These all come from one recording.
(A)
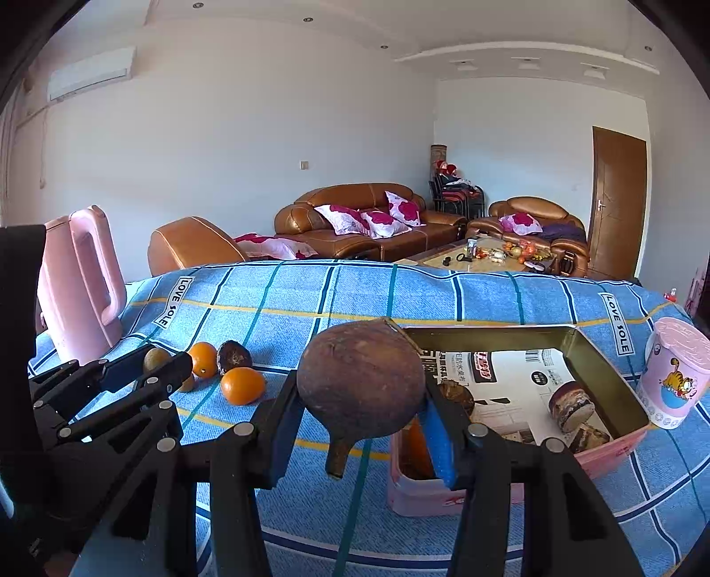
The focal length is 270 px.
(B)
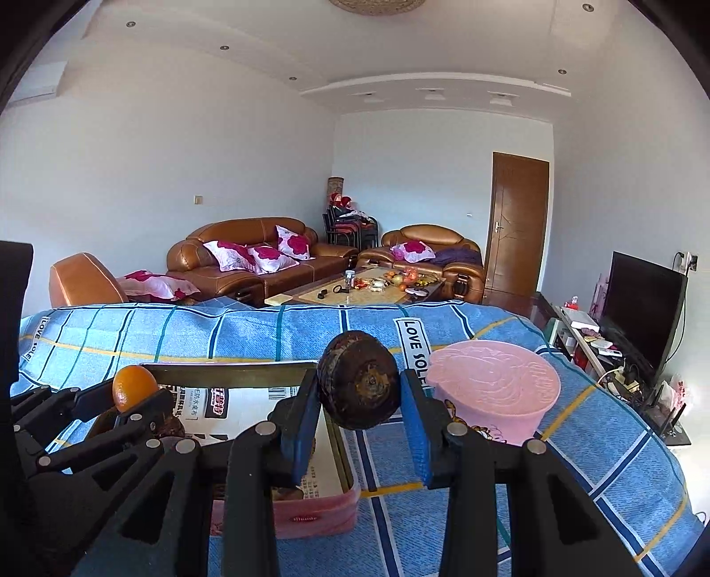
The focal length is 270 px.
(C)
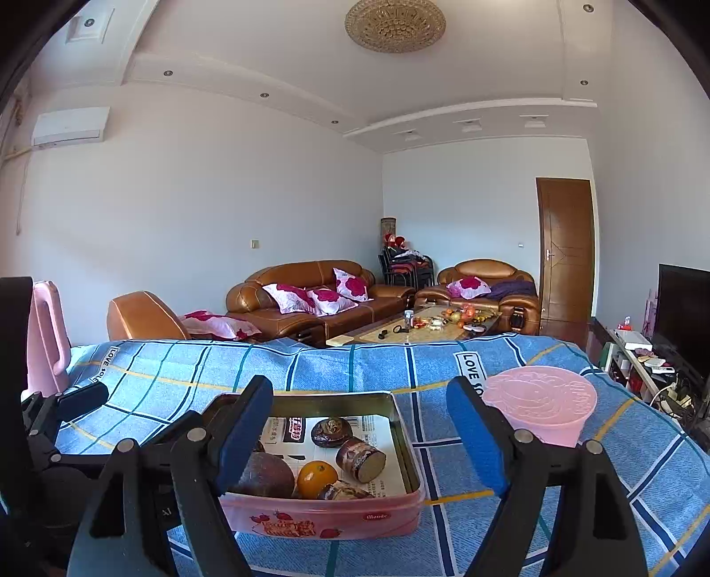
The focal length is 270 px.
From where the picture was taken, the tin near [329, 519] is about thirteen centimetres away.
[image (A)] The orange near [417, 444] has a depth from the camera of fourteen centimetres.
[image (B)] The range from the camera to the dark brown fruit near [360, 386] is eleven centimetres.
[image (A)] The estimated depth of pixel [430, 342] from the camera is twenty-five centimetres.
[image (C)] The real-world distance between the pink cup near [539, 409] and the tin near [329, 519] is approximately seventeen centimetres.
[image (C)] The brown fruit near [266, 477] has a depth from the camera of sixteen centimetres.
